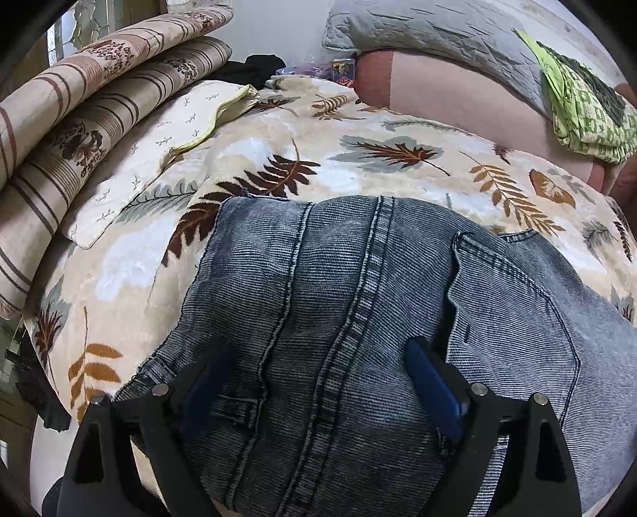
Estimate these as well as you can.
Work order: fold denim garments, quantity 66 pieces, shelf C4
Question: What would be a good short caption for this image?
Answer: Gripper over folded denim on bedding

Question: From where the camera stands, is the back pocket located at column 513, row 318 or the pink cushion located at column 445, row 95 closer?
Answer: The back pocket.

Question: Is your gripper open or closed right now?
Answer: Open

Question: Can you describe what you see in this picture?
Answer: A black gripper with blue pads is over a folded dark denim garment lying on leaf-patterned bedding, with cushions and rolled fabric behind it.

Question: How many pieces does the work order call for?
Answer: 66 pieces

Question: Compute the depth of the point located at column 159, row 146 in camera coordinates. Roughly is fine. Write numbers in words.
Answer: Two hundred seventy-three millimetres.

